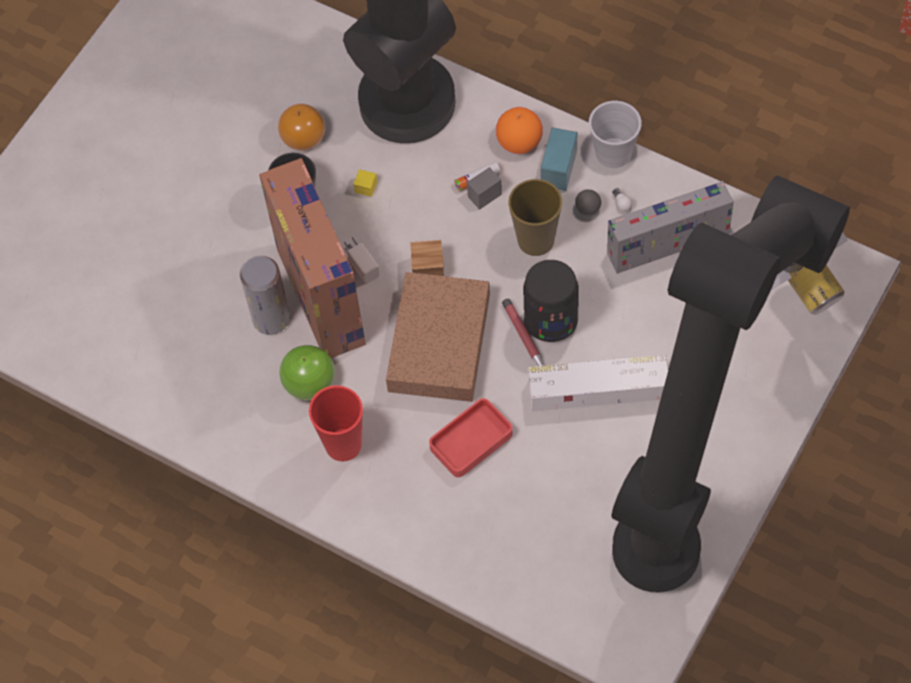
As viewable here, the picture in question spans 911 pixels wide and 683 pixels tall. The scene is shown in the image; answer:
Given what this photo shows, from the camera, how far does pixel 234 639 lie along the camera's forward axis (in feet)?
11.892

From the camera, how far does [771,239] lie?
91.43 inches

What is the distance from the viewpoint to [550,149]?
9.636 ft

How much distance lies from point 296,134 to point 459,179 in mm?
238

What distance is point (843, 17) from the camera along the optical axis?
4165mm

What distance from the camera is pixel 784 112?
13.350ft

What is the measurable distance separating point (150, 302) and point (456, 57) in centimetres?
141.5

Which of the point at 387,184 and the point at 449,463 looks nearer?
the point at 449,463

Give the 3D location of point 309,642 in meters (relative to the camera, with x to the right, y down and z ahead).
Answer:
(-0.250, 0.516, 3.616)

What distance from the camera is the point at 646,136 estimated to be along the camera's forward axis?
13.313 ft

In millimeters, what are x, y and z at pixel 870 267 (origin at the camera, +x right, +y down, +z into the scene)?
(568, -102, 2886)

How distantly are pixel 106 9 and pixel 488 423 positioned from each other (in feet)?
5.936

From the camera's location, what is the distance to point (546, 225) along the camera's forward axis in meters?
2.827

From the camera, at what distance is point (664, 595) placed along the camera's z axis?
268.1cm

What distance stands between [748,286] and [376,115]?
923 mm

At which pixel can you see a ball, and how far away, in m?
[587, 202], 2.913 m

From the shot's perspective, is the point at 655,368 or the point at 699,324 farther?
the point at 655,368
